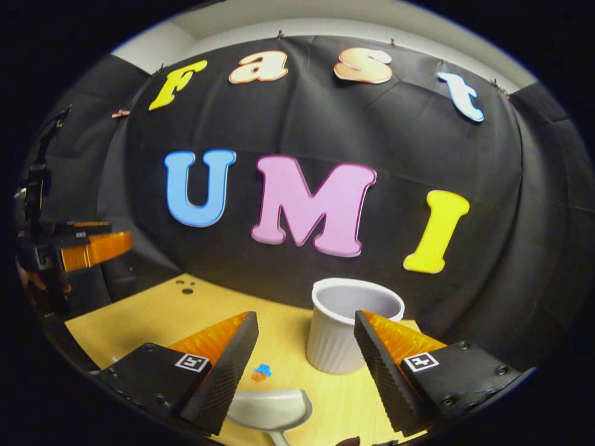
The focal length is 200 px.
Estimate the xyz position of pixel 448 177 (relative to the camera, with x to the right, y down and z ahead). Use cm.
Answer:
(45.5, -16.2, 46.1)

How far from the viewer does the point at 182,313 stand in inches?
21.68

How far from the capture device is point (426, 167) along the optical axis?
474 millimetres

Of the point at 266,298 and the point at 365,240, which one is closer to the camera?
the point at 365,240

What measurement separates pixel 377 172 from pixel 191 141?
0.67 meters

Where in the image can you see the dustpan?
[269,409]

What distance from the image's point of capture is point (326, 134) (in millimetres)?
519

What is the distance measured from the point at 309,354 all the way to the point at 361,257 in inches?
14.49

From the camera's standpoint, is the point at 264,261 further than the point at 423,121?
Yes

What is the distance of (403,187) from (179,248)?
927mm

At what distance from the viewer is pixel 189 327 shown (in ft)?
1.58

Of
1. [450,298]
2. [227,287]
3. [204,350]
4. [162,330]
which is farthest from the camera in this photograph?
[227,287]

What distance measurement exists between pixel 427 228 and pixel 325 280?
0.36 m

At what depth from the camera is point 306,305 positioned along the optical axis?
0.71 m

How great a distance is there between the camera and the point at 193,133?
0.61 metres

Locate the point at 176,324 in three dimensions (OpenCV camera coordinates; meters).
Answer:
(-0.400, 0.369, 0.480)

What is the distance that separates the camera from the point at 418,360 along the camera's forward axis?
5.7 cm

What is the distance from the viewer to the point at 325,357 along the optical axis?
1.135ft
